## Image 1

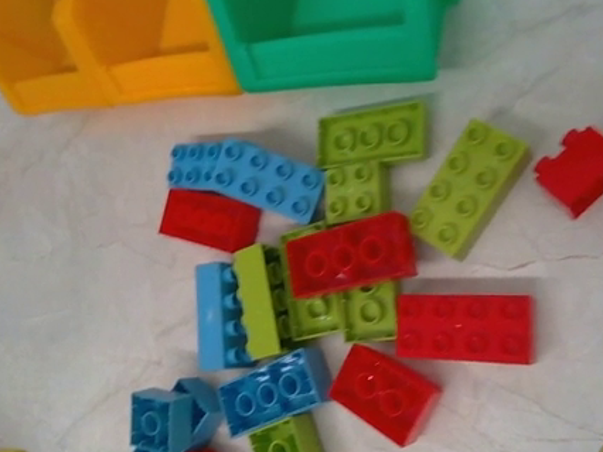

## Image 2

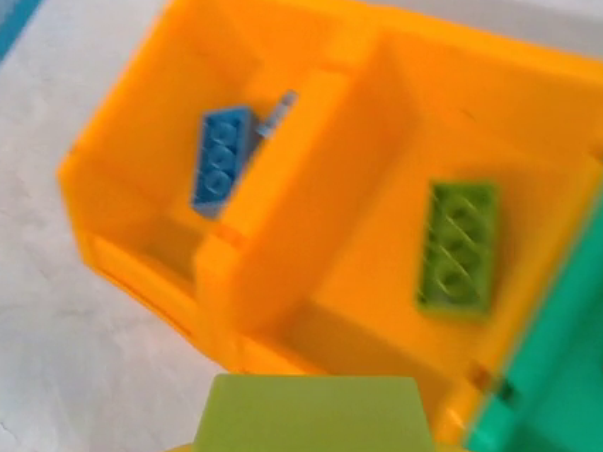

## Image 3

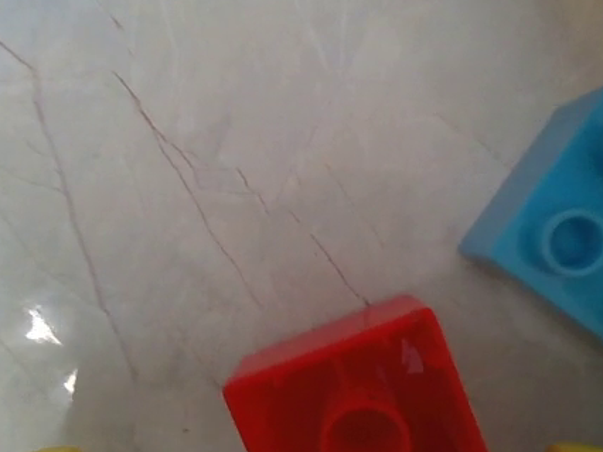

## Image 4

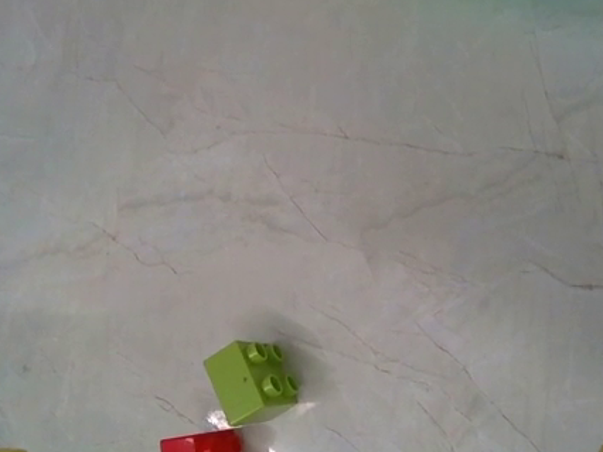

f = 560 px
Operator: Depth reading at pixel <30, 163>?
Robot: ~370 mm.
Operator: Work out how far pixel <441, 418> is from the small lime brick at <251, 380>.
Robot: ~80 mm.
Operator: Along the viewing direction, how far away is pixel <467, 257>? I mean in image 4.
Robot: ~233 mm.
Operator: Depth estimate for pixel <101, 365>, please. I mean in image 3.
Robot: ~101 mm.
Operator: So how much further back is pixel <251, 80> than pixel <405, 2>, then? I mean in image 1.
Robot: ~69 mm.
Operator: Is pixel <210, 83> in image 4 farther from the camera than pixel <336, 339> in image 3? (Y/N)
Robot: Y.
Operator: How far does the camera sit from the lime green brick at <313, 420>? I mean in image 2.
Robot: ~76 mm.
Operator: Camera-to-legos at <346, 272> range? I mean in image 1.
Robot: ~284 mm.
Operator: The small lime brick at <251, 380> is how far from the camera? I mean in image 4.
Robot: ~228 mm.
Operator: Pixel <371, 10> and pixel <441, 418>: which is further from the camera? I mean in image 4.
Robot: Pixel <371, 10>.
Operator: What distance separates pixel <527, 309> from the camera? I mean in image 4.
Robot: ~218 mm.
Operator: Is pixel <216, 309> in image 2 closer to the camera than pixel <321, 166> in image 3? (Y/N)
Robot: N.
